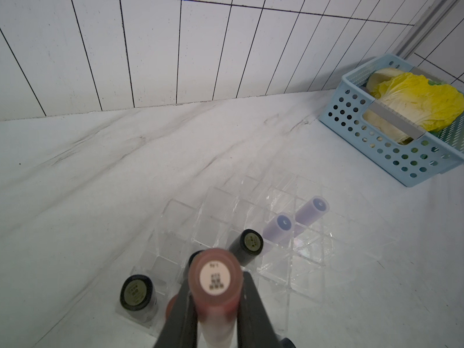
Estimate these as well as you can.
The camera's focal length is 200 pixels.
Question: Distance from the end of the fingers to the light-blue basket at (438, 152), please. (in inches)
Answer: 15.3

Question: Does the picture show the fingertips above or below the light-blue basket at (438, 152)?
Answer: below

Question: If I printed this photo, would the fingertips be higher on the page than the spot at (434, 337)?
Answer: yes

